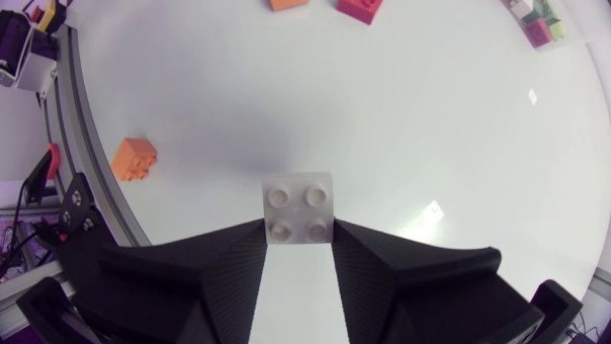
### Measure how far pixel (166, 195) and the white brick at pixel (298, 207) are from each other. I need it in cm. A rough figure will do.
14 cm

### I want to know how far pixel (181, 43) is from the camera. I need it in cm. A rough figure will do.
16 cm

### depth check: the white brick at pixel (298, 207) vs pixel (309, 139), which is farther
pixel (309, 139)

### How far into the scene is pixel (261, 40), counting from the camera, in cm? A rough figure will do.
16 cm

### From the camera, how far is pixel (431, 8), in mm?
154 mm

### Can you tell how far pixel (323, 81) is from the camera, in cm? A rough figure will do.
16 cm

